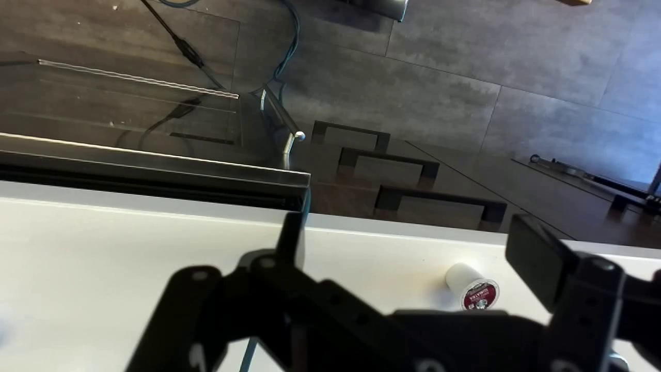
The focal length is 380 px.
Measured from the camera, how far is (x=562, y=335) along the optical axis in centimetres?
7.8

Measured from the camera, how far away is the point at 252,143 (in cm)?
53.8

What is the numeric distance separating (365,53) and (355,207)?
0.677 metres

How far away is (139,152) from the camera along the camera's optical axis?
0.397 m

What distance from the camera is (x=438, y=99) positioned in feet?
3.715

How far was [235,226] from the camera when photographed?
384mm

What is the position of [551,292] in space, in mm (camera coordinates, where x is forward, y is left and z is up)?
(129, -74, -36)

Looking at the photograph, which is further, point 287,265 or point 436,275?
point 436,275

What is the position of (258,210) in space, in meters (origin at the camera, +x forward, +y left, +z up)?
(0.401, 0.080, -0.024)

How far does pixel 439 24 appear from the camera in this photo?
1.064 m

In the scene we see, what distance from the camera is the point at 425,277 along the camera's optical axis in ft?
1.508

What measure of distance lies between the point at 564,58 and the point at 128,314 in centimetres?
132.5

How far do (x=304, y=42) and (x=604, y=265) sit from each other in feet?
3.233

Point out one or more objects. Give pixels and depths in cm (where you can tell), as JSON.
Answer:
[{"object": "coffee pod", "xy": [470, 286], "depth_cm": 43.9}, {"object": "counter", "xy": [156, 252], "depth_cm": 37.5}, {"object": "power cord", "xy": [248, 353]}]

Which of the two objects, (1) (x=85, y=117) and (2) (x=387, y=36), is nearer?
(1) (x=85, y=117)

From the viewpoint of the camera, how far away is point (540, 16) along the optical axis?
111.8 cm

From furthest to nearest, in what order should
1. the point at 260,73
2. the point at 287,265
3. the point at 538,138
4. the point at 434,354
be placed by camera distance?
the point at 538,138
the point at 260,73
the point at 287,265
the point at 434,354

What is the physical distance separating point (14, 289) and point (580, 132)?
4.863ft
